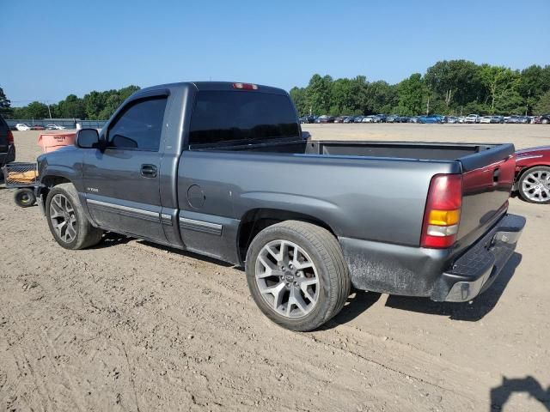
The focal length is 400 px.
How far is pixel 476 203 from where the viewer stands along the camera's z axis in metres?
2.71

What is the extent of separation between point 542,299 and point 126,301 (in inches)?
145

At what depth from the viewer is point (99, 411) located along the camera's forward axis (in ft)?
7.48

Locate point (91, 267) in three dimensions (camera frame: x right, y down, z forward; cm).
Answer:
(-200, 67, 436)

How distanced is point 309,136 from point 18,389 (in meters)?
3.95

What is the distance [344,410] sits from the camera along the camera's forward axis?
2.25 meters

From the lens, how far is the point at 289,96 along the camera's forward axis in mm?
4676

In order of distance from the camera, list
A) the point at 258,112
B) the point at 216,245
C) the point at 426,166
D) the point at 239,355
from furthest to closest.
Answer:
the point at 258,112 > the point at 216,245 > the point at 239,355 > the point at 426,166

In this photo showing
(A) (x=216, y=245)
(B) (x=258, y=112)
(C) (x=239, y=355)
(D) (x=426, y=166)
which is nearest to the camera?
(D) (x=426, y=166)

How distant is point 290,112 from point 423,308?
8.45ft

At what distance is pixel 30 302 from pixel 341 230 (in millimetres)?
2859

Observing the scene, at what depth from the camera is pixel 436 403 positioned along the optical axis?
2287 mm

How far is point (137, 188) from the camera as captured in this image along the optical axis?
3.80 metres

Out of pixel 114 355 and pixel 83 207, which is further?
pixel 83 207

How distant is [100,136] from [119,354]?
242 cm

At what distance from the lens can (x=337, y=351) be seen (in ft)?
9.20

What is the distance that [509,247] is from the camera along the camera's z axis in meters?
3.25

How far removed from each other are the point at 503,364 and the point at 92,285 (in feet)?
11.6

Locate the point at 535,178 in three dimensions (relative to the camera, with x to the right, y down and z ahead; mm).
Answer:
(4609, -478, 7086)

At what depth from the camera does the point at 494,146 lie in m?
3.55

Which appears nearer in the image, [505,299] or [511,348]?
[511,348]

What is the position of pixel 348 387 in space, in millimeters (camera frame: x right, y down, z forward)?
(447, 1105, 2438)

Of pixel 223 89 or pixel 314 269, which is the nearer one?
pixel 314 269
